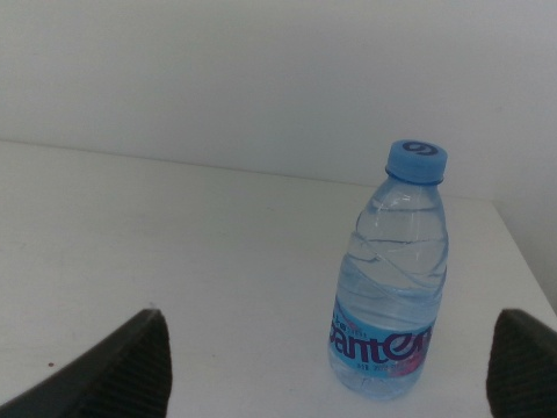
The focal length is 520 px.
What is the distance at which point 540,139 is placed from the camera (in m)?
0.599

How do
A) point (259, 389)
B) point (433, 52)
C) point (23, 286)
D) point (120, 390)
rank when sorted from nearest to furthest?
point (120, 390) < point (259, 389) < point (23, 286) < point (433, 52)

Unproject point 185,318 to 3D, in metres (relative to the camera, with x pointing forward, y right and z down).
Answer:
(0.399, -0.070, 0.082)

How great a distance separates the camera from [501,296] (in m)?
0.468

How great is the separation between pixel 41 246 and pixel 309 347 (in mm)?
252

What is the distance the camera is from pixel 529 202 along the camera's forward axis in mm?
639

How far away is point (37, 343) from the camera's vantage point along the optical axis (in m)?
0.363

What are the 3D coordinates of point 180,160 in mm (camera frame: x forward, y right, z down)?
(667, -123, -61)

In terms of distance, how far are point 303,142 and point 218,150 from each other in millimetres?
106

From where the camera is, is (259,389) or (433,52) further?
(433,52)

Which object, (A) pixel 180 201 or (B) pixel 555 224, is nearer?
(A) pixel 180 201

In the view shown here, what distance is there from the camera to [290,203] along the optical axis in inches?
23.40

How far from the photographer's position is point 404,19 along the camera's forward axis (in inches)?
21.84

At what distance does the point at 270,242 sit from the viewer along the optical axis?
51.4 centimetres

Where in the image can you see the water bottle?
(390, 292)

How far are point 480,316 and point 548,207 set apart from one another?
0.275 metres

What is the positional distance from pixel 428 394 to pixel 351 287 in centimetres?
10.5

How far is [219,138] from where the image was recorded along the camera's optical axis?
64.7cm
